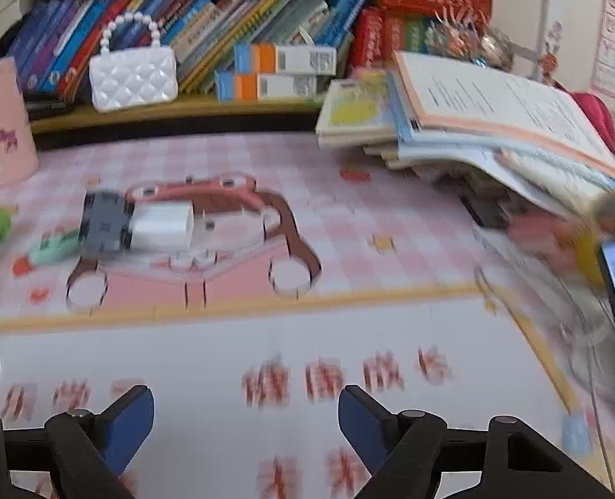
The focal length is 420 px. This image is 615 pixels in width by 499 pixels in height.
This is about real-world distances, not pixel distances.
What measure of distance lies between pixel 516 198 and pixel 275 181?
0.283 metres

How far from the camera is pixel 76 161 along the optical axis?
0.498m

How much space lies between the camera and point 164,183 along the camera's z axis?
0.446 meters

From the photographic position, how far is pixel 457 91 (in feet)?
1.492

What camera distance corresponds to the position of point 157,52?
52.3 centimetres

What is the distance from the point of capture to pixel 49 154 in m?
0.518

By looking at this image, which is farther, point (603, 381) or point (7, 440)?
point (603, 381)

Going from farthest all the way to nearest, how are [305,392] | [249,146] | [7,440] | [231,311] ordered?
[249,146] → [231,311] → [305,392] → [7,440]

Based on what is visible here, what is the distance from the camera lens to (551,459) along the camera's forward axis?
67 millimetres

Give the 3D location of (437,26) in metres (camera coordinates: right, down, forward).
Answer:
(0.214, -0.353, 0.582)

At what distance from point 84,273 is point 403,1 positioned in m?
0.622

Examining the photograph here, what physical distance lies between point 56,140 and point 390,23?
0.579 meters

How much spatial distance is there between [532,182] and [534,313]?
140 millimetres

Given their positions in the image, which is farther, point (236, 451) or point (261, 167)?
point (261, 167)

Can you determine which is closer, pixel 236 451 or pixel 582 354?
pixel 236 451

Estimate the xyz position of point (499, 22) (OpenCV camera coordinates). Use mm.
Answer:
(429, -493, 752)

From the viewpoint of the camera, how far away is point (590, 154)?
411mm

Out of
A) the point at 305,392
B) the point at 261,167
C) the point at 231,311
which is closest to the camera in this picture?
the point at 305,392

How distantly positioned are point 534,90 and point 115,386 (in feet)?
1.960

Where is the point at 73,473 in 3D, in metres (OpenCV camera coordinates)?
(-0.040, 0.039, 0.058)

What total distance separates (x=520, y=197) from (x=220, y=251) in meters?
0.346

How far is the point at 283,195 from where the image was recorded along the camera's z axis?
1.439 ft

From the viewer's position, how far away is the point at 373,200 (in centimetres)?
44.3
